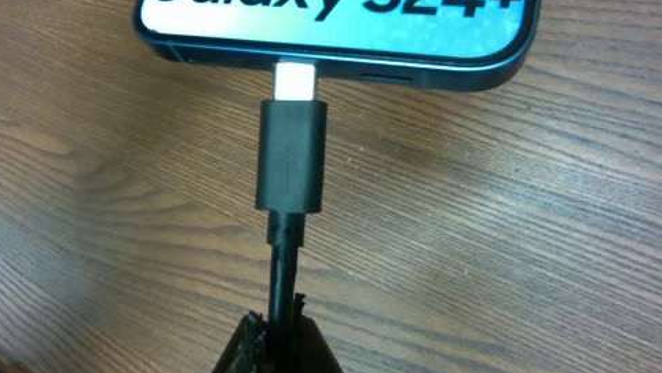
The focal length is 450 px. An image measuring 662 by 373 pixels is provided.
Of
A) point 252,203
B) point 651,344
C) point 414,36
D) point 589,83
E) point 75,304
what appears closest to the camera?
point 414,36

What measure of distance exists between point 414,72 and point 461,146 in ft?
0.670

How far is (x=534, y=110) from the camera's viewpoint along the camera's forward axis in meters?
0.272

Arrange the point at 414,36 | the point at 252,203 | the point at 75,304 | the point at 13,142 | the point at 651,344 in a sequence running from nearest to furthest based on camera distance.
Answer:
the point at 414,36 → the point at 651,344 → the point at 252,203 → the point at 75,304 → the point at 13,142

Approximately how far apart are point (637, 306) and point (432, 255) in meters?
0.103

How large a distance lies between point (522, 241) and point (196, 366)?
23.0 cm

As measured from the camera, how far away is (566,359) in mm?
250

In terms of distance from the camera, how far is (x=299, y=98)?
0.088 m

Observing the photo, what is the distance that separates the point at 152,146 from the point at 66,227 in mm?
108

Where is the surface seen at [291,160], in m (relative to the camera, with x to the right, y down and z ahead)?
(-0.008, -0.005, 0.087)

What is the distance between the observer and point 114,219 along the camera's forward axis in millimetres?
350

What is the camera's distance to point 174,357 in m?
0.318

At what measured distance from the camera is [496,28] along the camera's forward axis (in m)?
0.083

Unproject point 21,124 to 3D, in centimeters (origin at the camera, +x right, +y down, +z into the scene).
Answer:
(-29.6, -5.9, 39.8)

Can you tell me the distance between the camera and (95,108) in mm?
372

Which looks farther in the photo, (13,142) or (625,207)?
(13,142)

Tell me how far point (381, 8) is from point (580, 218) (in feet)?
0.716

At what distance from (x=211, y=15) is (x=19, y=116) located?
1.356 ft

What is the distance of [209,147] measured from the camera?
33.2 cm

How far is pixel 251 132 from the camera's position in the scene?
32.4cm

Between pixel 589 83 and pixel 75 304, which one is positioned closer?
pixel 589 83

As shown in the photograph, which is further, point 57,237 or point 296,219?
point 57,237

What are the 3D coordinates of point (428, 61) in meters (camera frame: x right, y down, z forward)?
(0.018, -0.023, 0.084)
